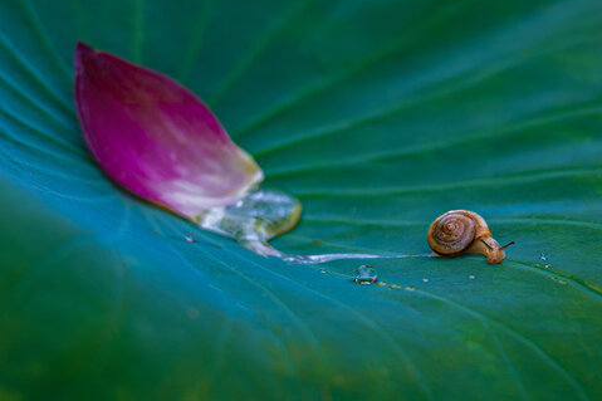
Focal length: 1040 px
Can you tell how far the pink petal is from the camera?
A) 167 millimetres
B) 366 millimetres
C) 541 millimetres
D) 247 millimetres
D)
